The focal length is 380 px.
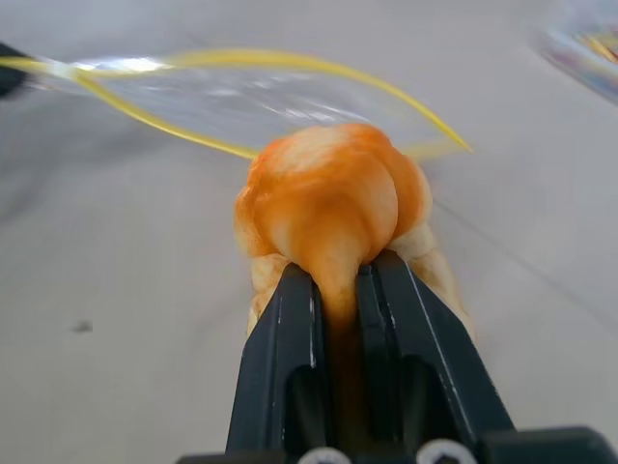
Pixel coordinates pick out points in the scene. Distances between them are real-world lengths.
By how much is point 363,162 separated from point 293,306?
1.30 inches

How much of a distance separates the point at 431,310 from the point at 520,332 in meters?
0.140

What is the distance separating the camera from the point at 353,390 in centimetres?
6.5

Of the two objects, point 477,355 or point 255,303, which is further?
point 255,303

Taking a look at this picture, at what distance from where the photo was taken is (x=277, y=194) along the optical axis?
0.257 ft

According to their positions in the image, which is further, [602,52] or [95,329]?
[602,52]

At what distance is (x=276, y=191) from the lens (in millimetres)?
79

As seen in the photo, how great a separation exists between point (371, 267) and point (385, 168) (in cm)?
2.3

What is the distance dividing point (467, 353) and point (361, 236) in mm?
27

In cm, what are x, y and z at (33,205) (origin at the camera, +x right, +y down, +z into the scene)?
(-16.7, -1.5, 23.4)

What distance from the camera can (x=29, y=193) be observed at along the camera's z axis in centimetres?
23.9

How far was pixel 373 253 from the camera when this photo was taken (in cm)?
7.6

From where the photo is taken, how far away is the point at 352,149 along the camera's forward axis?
0.082m

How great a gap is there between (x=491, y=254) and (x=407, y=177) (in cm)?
13.6

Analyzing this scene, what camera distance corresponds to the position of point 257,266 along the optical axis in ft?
0.310

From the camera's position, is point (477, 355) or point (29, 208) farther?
point (29, 208)

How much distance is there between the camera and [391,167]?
84mm

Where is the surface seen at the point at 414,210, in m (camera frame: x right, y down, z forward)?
(0.027, -0.005, 0.091)

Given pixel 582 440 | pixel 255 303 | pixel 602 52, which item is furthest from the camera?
pixel 602 52

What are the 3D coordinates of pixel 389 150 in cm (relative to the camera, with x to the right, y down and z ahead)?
(2.0, -1.8, 8.7)

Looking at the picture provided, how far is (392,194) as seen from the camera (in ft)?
0.269

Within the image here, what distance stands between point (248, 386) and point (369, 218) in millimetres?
37

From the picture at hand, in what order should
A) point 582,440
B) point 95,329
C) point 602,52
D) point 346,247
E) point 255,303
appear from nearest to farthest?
point 582,440, point 346,247, point 255,303, point 95,329, point 602,52
